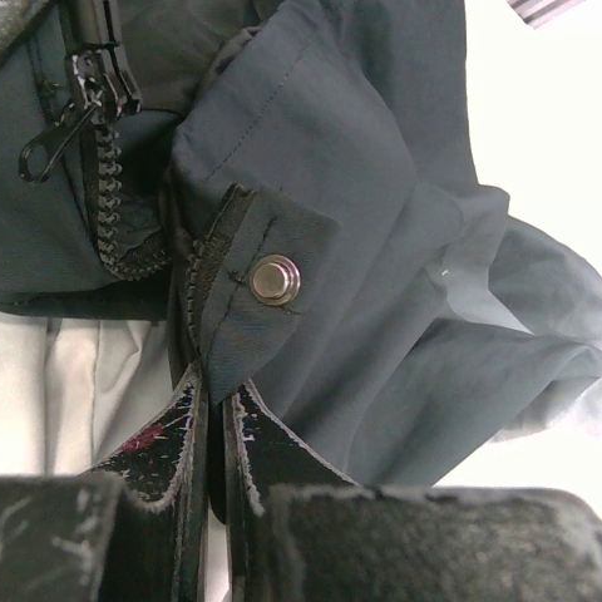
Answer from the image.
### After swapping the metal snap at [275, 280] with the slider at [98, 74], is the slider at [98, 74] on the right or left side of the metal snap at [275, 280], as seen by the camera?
right

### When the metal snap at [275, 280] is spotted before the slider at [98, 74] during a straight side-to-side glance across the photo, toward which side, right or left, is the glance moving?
left

